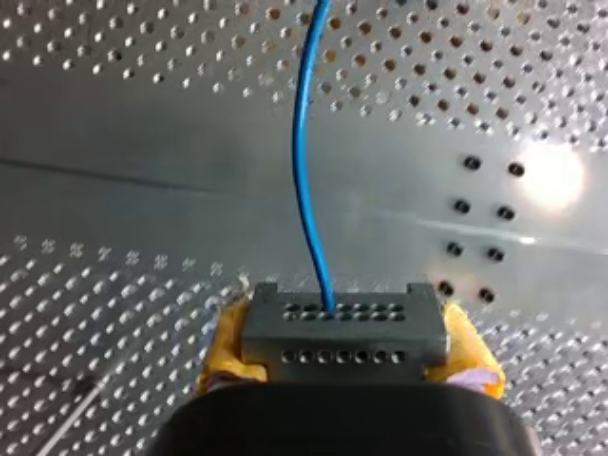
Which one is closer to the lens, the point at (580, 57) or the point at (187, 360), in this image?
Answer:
I'd say the point at (580, 57).
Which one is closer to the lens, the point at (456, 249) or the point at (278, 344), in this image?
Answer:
I'd say the point at (278, 344).
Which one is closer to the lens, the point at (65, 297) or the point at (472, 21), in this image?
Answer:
I'd say the point at (472, 21).
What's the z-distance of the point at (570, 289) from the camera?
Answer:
403 mm.
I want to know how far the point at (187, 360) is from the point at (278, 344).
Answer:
I'd say 331 mm.
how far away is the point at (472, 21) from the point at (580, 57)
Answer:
roughly 76 mm
